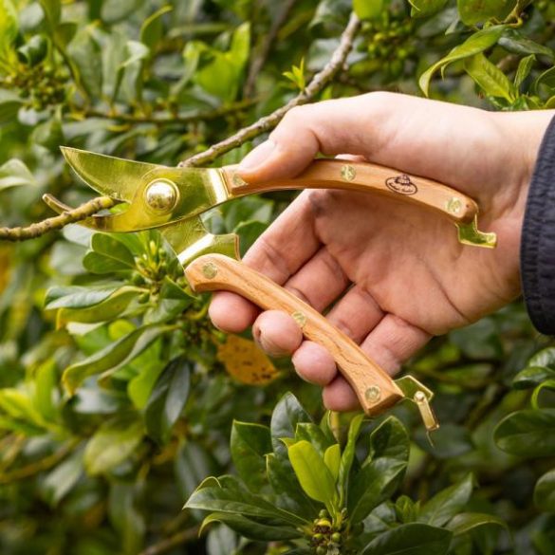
Looking at the picture, what's the actual width of the pruning shears? A rough figure will do.
About 7 centimeters
What is the true 3D distance from the pruning shears at (223, 261) to the lower wooden handle at (306, 319)? A rough figure will do.
About 4 centimeters
Along the viewing direction, how far away is the lower wooden handle at (306, 319)? A rough figure will do.
About 59 centimeters
what depth is the brass pivot bolt at (161, 195) at
A rough figure will do.
About 59 centimeters
Which of the two, the pruning shears or the wooden handle at (364, 184), is bigger when measured along its longest axis?
The pruning shears
Say the depth of the wooden handle at (364, 184). A rough figure will do.
About 58 centimeters
Estimate the actual length of the lower wooden handle at (306, 319). A rough figure will do.
About 11 centimeters
